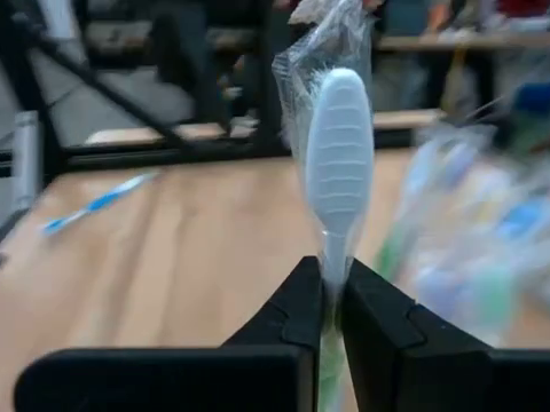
More than 10 inches between the camera and point [411, 117]? Reply YES or NO.
YES
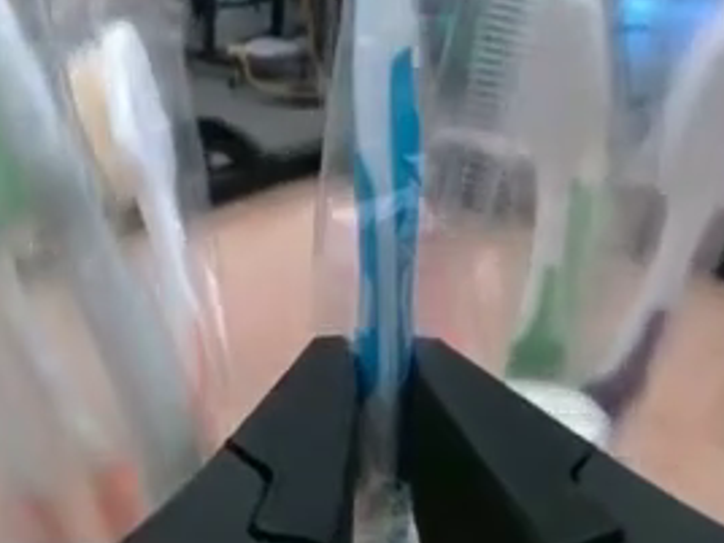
More than 1 inch between the camera and point [225, 522]? Reply YES or NO.
YES
